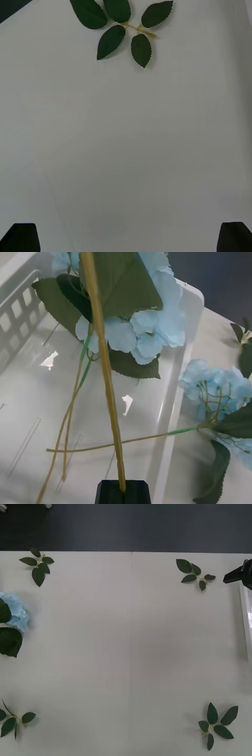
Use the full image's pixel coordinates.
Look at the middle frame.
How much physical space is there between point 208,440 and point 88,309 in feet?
0.881

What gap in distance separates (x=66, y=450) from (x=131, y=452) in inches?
3.46

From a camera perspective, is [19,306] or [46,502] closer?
[46,502]

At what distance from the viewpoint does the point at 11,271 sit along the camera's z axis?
237 millimetres

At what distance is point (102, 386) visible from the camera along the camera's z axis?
317mm

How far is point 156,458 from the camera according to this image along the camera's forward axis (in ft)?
0.918

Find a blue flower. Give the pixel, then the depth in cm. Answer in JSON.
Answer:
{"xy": [149, 252], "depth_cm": 19.0}

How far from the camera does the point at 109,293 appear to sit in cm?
19.9

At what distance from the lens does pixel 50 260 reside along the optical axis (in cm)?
28.5

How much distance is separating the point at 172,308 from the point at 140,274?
6.0 centimetres

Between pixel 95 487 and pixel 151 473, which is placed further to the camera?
pixel 151 473

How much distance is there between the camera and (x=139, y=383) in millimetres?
339

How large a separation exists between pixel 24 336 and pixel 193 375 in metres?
0.264

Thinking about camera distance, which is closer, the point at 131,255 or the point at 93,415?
the point at 131,255

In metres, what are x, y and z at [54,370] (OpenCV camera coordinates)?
(-0.108, -0.010, 0.307)

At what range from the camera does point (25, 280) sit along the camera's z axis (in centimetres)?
25.2

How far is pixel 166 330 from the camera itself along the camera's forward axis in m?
0.230

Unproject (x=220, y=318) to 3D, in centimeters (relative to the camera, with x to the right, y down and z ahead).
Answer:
(22.2, -13.9, 48.5)
